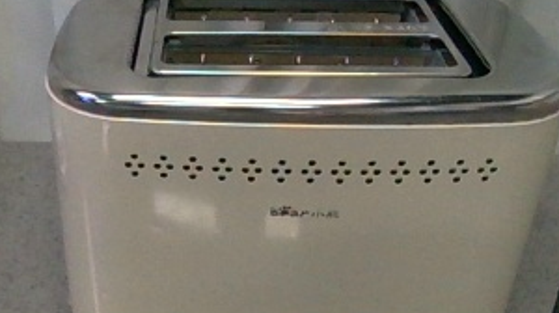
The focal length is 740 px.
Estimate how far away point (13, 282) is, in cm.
48.4
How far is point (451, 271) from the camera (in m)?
0.369
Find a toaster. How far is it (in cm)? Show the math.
Location: (304, 166)
Opposite edges: (58, 176), (545, 176)
Apparent size = 545 - 58 = 487 px
Real size ≈ 23.3 cm
Distance = focal length × real size / apparent size = 740 × 23.3 / 487 = 35.4 cm
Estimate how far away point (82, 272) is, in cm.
39.3
